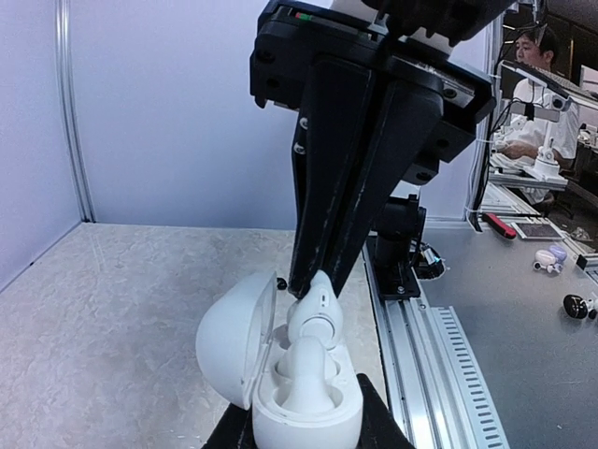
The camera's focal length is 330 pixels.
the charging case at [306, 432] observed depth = 5.2 cm.
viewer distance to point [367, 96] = 9.6 cm.
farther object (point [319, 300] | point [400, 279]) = Point [400, 279].
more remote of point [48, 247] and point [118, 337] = Point [48, 247].
